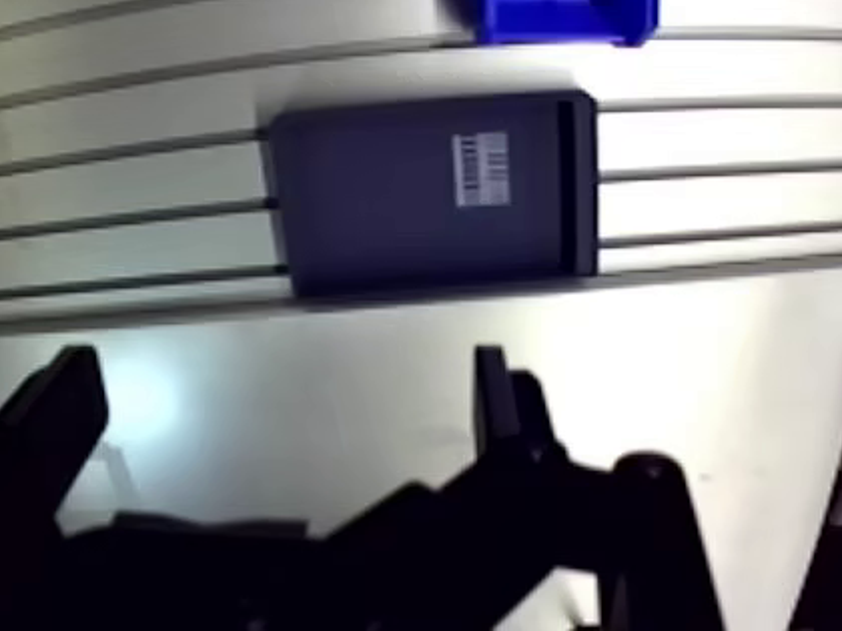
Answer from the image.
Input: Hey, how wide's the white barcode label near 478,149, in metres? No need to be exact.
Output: 0.04 metres.
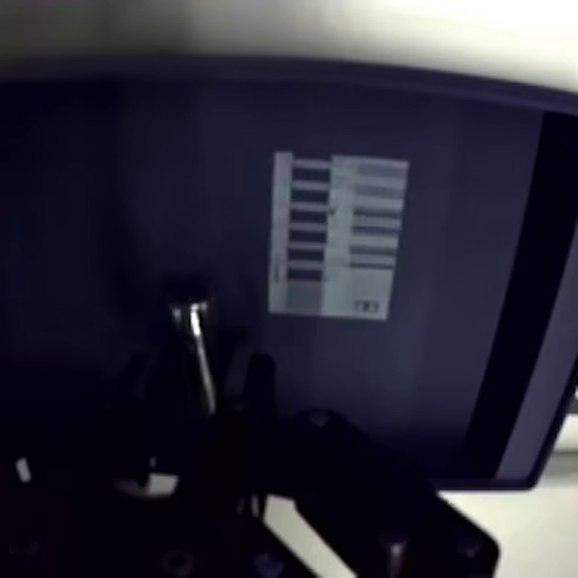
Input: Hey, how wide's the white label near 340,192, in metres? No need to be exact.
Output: 0.04 metres.
